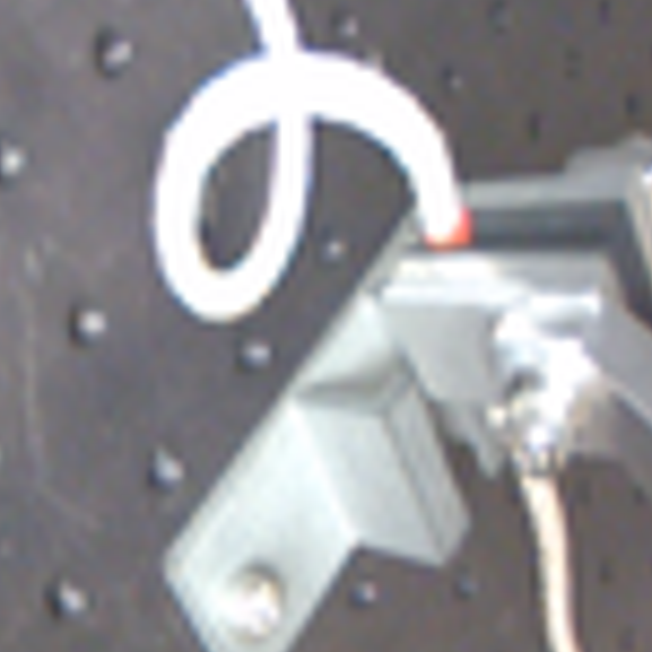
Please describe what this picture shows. The picture is a blurry close-up of a grey metal bracket and attached hardware against a dark surface dotted with small holes or studs, with a looped white cable or tube nearby.
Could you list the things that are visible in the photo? A looped white cable or tube, a grey metal bracket, a round fastener, a shiny metallic fitting with a thin pale cord, and a dark dotted surface are visible.
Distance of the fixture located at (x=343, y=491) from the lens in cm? 19.0 centimeters
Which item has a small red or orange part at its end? The looped white cable or tube
